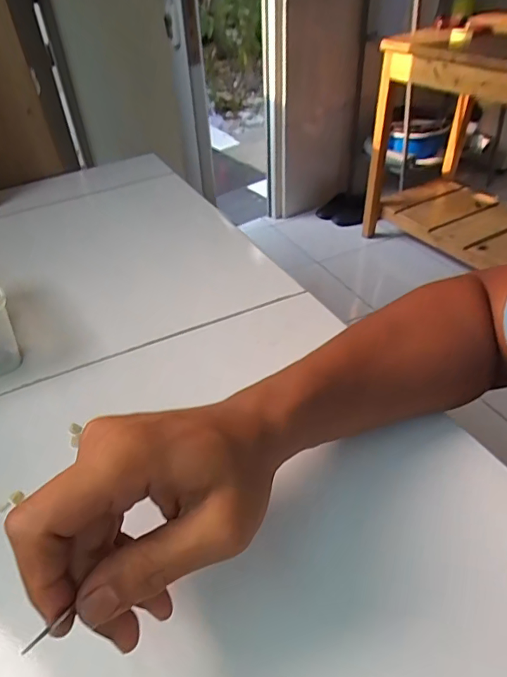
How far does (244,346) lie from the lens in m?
0.460

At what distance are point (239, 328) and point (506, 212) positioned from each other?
192.8cm

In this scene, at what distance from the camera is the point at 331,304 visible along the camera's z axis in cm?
199.6

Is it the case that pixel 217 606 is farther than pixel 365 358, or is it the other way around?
pixel 365 358

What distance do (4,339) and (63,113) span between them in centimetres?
124.5

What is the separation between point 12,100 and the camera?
687mm

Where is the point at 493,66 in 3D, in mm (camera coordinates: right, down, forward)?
(569, -638, 1307)

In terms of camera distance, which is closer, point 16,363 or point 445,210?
point 16,363

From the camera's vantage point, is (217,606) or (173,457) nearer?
(173,457)

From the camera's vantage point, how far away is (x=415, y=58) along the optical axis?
1.600m

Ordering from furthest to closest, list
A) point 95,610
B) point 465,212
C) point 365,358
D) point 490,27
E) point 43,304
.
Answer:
point 465,212, point 490,27, point 43,304, point 365,358, point 95,610

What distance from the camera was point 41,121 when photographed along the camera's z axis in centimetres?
72.4

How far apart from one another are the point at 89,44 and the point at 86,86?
0.137 meters

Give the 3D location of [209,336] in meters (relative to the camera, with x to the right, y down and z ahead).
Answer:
(-0.043, 0.002, 0.449)

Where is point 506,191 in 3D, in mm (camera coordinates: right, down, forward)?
(985, -552, 2065)

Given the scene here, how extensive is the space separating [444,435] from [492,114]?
2.079 metres

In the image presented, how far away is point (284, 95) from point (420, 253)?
2.540ft

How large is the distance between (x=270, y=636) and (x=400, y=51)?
5.550 feet

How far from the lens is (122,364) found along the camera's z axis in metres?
0.432

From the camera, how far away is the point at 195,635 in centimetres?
23.2

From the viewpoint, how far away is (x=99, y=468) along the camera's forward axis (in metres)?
0.175

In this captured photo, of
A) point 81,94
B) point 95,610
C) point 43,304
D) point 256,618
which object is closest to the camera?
point 95,610

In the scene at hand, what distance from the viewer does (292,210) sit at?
98.52 inches
